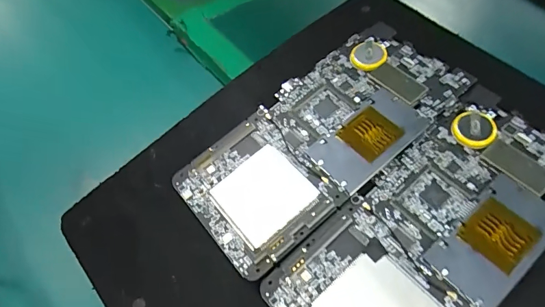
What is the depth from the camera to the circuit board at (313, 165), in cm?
20.2
